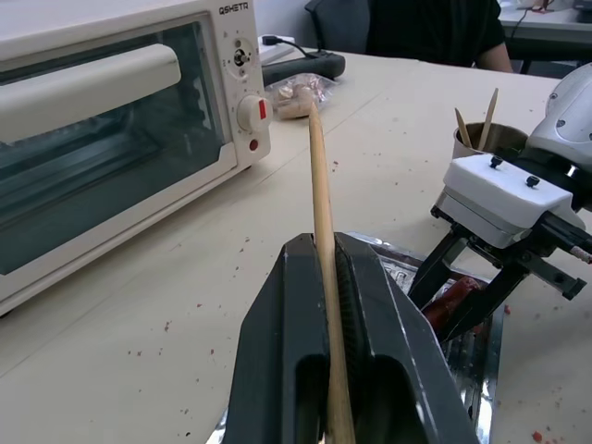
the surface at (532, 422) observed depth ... 201 mm
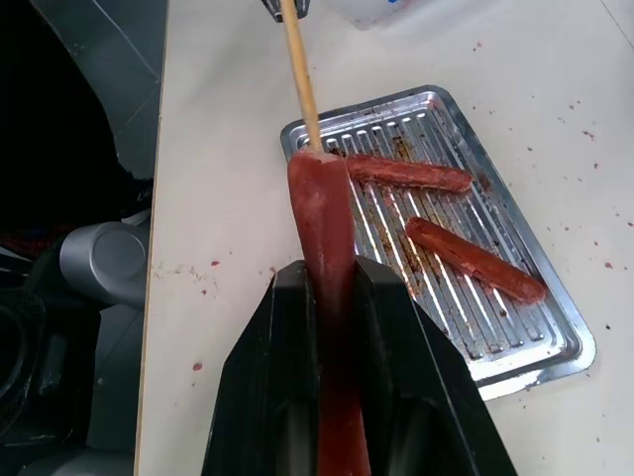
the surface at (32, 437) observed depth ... 327 mm
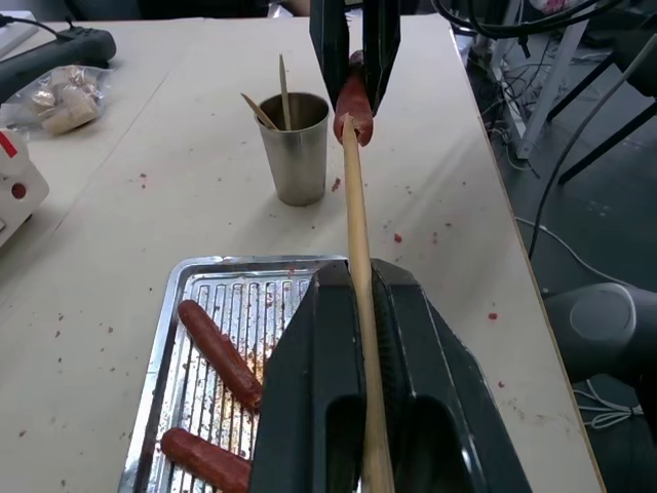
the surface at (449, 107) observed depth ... 463 mm
